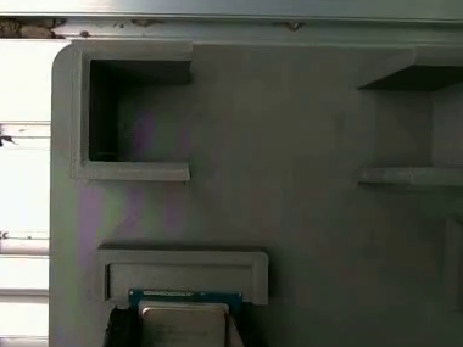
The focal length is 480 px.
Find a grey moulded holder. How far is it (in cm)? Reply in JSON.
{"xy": [110, 72], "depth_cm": 15.2}
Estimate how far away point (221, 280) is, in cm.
16.2
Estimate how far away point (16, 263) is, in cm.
18.0
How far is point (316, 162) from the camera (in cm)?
16.9
